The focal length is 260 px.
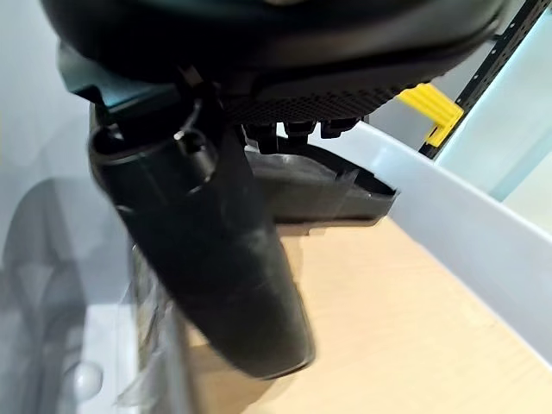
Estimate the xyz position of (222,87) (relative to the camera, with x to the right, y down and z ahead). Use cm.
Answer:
(-1.2, -2.8, 5.8)

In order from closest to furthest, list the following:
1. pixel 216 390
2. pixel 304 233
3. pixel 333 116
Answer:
1. pixel 333 116
2. pixel 216 390
3. pixel 304 233

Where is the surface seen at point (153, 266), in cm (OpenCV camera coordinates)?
(-2.8, 1.2, 6.1)

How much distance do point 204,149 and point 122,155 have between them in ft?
0.050

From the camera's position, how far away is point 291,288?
0.079 meters

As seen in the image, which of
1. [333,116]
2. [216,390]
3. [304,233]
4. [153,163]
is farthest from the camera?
[304,233]

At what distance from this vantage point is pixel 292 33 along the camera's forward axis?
0.047 metres

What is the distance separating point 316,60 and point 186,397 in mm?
118

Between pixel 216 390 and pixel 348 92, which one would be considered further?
pixel 216 390

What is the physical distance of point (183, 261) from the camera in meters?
0.061

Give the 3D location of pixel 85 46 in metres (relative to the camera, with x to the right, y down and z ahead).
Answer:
(-0.035, -0.031, 0.048)

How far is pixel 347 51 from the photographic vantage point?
5.1cm

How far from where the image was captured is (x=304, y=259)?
0.190 metres

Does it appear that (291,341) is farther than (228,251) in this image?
Yes

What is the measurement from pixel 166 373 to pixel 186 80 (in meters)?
0.109

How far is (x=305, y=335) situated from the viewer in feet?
0.300

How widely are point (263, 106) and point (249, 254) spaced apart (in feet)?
0.127

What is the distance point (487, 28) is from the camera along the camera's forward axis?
2.03 inches

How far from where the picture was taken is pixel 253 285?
0.223ft

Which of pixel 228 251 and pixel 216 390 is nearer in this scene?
pixel 228 251

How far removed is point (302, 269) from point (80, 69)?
0.158 metres

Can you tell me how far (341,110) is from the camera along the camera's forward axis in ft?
0.240

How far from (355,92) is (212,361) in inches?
4.28
